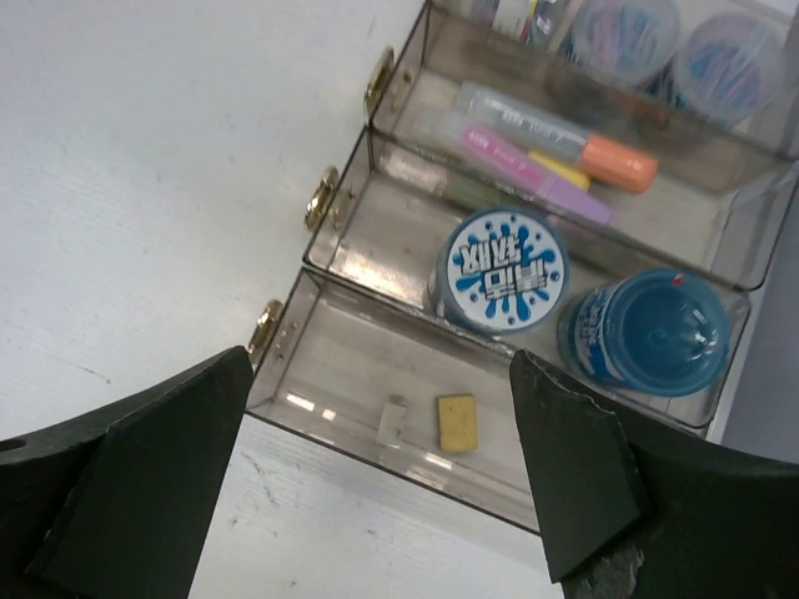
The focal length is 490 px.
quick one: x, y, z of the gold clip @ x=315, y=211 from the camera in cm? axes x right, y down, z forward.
(-4.6, -5.2, 26.7)

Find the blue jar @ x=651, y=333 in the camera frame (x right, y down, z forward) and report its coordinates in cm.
(12.6, 1.4, 24.4)

